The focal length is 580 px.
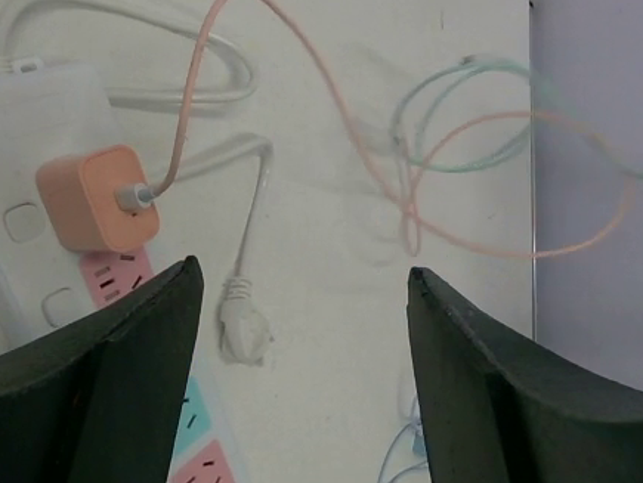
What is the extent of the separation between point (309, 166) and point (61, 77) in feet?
0.69

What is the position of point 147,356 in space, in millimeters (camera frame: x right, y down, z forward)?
(-32, 21, 108)

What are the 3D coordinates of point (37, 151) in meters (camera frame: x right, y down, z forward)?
(-0.125, -0.040, 0.252)

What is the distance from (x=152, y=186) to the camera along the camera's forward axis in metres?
0.34

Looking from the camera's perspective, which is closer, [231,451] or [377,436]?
[231,451]

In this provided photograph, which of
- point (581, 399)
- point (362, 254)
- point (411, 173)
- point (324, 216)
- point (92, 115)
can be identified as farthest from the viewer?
point (411, 173)

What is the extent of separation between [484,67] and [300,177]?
14.06 inches

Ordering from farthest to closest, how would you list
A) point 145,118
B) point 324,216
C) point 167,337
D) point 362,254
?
point 362,254 > point 324,216 > point 145,118 > point 167,337

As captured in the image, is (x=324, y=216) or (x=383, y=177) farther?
(x=383, y=177)

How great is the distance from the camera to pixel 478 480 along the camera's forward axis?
0.274 ft

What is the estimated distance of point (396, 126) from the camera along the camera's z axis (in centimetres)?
53.1

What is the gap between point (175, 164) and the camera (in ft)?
1.11

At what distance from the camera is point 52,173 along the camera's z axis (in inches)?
9.55

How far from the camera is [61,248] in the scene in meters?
0.26

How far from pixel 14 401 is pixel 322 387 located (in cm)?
39.4

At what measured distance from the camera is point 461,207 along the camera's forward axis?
2.036ft

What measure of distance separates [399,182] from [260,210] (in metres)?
0.18

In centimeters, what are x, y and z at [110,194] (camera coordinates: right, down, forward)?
(-8.5, -1.9, 23.3)

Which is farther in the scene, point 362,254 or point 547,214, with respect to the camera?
point 547,214

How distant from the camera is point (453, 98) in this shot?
2.015 ft

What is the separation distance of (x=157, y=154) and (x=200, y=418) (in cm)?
15.2

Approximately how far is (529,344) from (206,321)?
0.29 metres

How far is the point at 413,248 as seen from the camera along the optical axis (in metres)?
0.54
